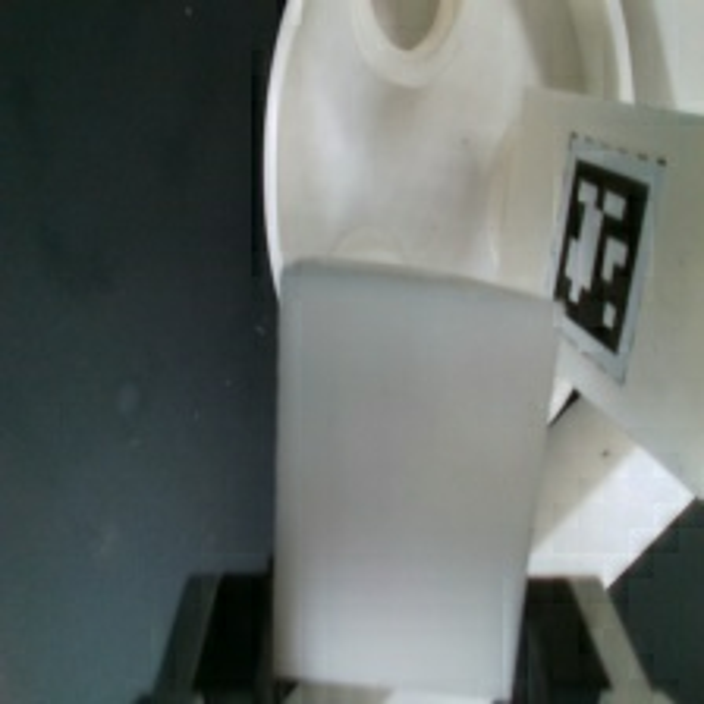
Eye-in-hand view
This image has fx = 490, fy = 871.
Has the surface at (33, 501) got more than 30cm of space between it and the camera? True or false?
false

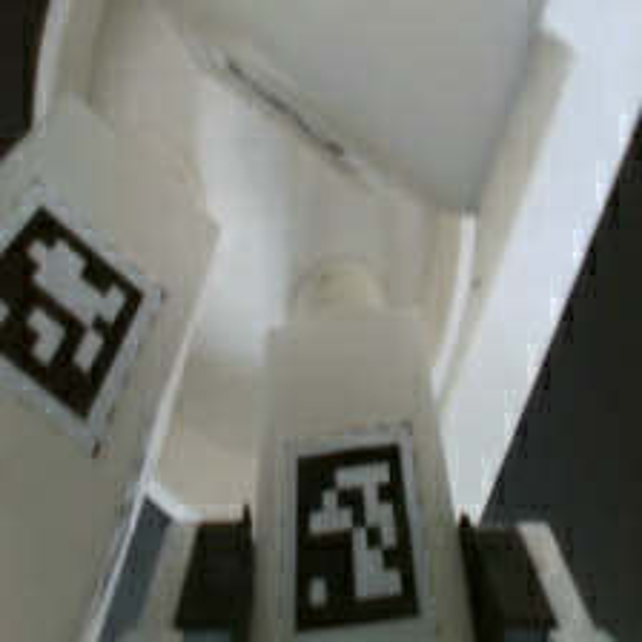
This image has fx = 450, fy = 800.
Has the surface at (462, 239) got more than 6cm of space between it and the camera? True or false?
true

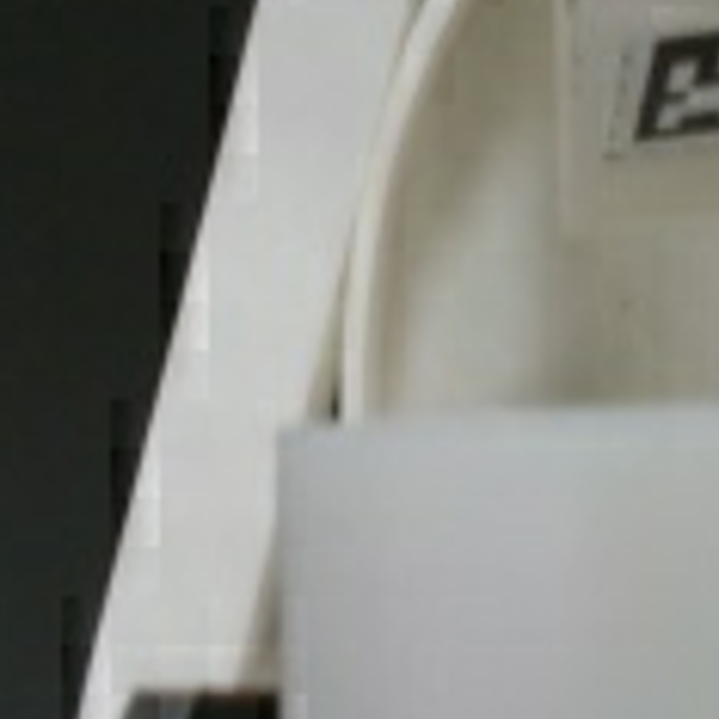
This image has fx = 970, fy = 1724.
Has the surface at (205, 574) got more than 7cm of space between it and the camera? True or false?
true

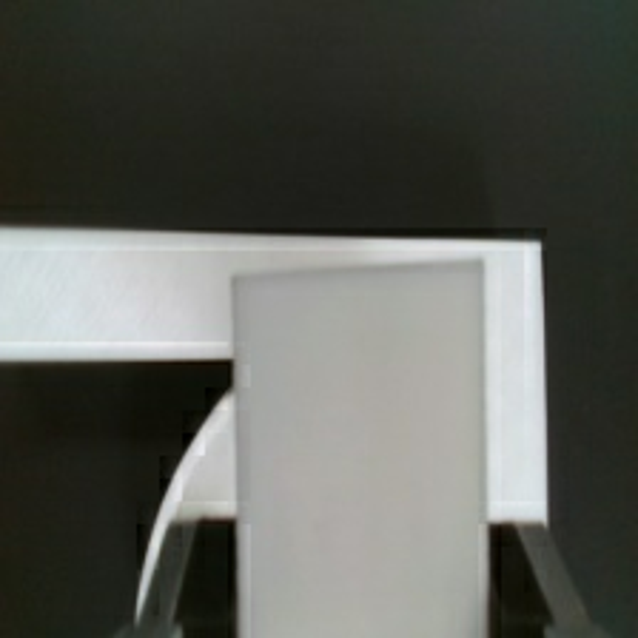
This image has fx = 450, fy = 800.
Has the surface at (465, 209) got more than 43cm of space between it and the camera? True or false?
false

